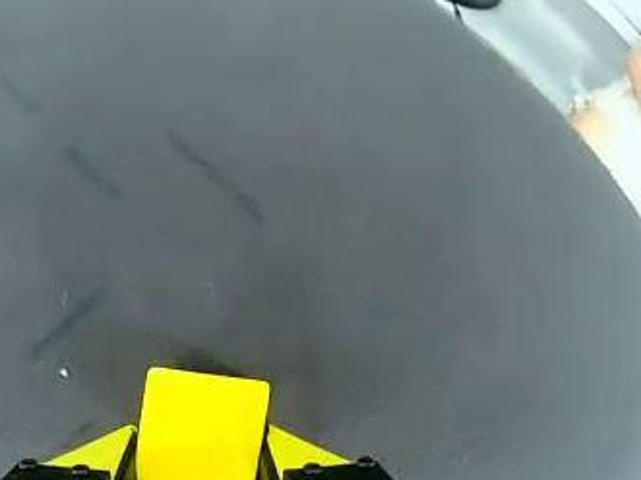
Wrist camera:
Operator: Next: depth of pixel 169,192 minus depth of pixel 175,448. (Unit: cm) No need to be exact.
Robot: approx. 6 centimeters
Operator: how far away is pixel 57,270 from the camera in this shot
(Unit: cm) No need to be exact.
Robot: approx. 12 centimeters
Operator: Which one is closer up, pixel 212,68 or pixel 12,231?
Robot: pixel 12,231
Operator: I need to know: is pixel 390,279 nearer the camera than pixel 549,210 is? Return a boolean.
Robot: true
Operator: Please compute the straight-line distance between pixel 175,448 and pixel 169,192. (Unit: cm) No need to be exact.
Robot: approx. 9 centimeters
